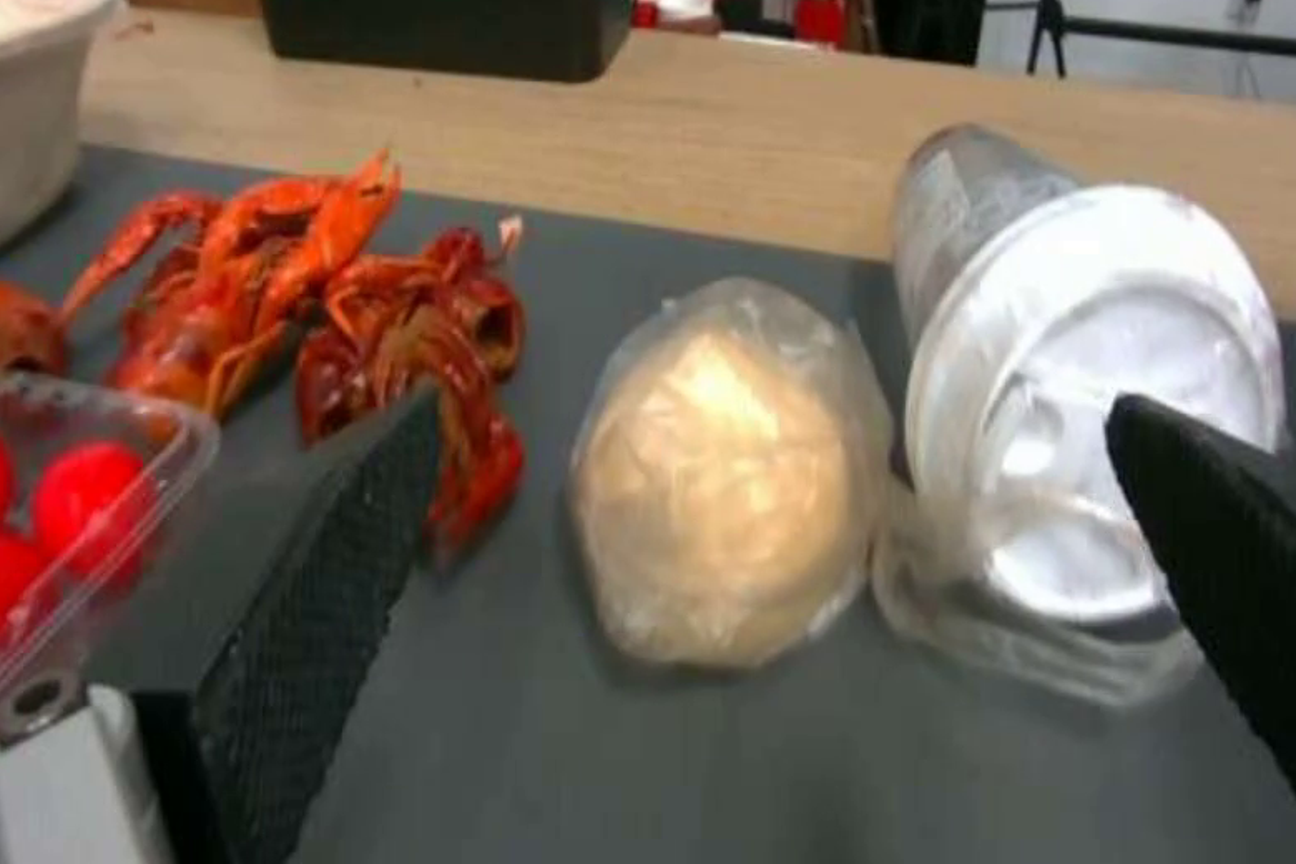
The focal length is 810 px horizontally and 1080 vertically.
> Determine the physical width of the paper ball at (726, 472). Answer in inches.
Roughly 3.6 in.
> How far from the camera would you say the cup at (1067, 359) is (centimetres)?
Close to 18.3 cm.
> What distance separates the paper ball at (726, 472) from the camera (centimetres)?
Somewhere near 20.1 cm.
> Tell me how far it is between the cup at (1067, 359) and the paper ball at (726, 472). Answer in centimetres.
Roughly 8.2 cm in a straight line.
